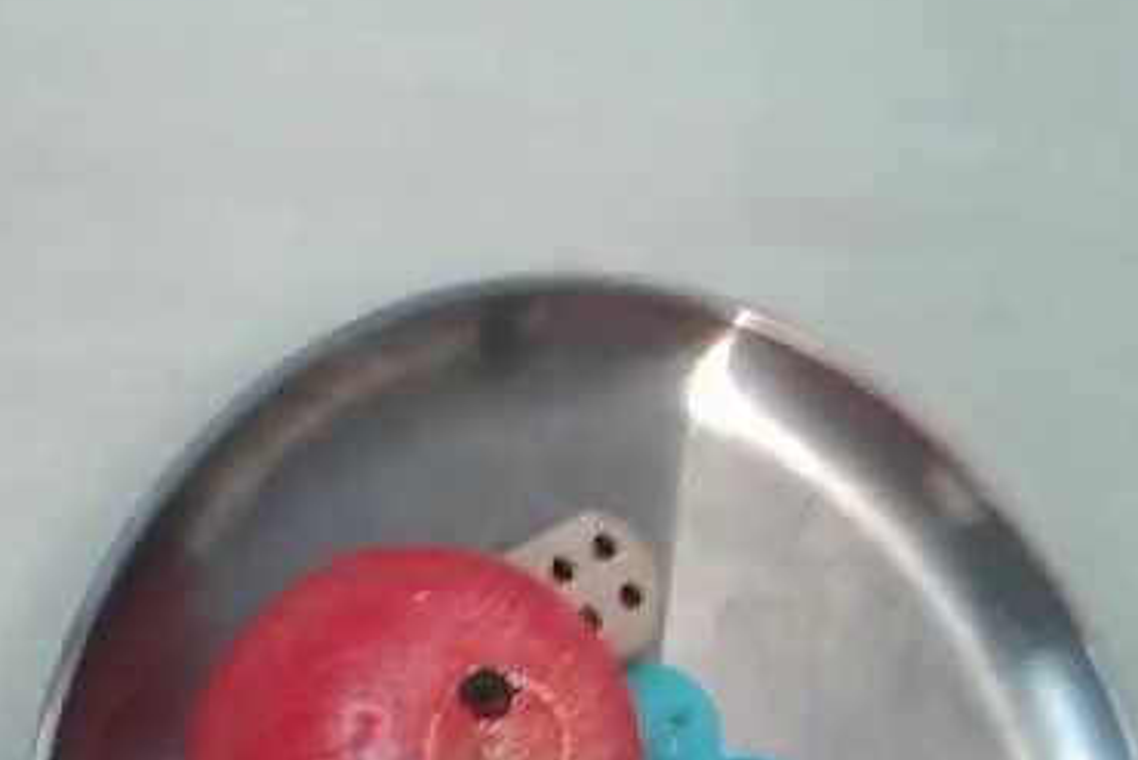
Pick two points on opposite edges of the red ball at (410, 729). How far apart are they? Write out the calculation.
Real span ~ 7.7 cm
Edges: (190, 753), (630, 707)
Span in pixels = sqrt((630 - 190)**2 + (753 - 707)**2) = 442 px
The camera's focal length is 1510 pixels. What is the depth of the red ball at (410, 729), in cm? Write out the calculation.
Depth = focal length * real span / span in pixels = 1510 * 7.7 / 442 = 26.3 cm
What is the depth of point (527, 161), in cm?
36.3
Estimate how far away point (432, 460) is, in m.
0.327
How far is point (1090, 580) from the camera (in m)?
0.382
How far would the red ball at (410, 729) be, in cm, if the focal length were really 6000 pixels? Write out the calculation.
Depth = focal length * real span / span in pixels = 6000 * 7.7 / 442 = 104.5 cm
